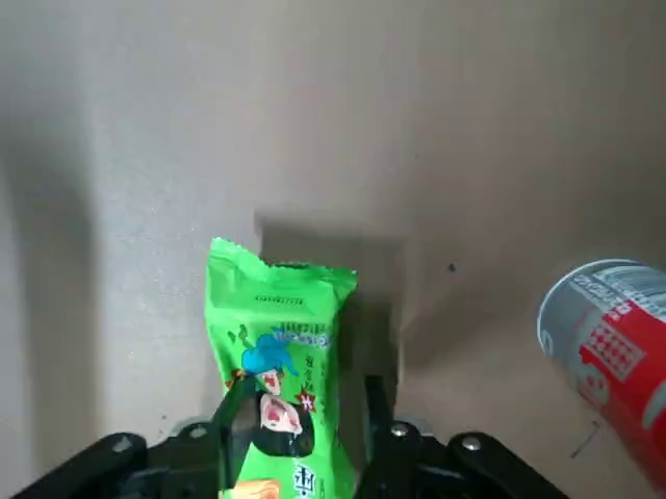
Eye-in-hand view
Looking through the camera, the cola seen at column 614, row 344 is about 0.116 m away.
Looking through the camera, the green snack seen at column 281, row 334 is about 0.141 m away.
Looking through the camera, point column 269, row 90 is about 0.154 m away.
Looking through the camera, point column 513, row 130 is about 0.146 m away.
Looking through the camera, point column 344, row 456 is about 0.170 m away.
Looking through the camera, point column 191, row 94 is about 0.158 m away.
